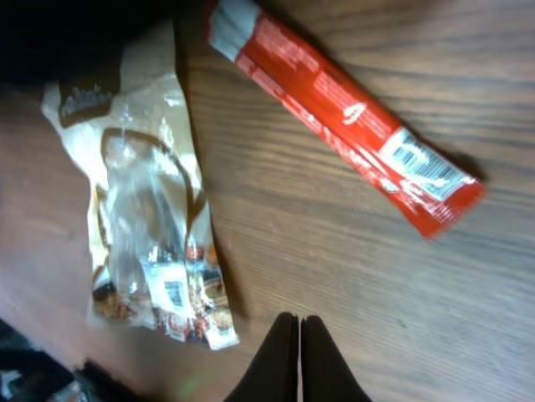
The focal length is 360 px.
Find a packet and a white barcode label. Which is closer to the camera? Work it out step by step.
Packet: pixel (114, 109), depth: about 21.4 cm
White barcode label: pixel (409, 156), depth: about 15.2 cm
Comparison: 15.2 < 21.4
Answer: white barcode label
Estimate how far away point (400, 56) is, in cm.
14.6
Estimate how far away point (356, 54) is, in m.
0.155
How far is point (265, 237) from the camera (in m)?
0.220
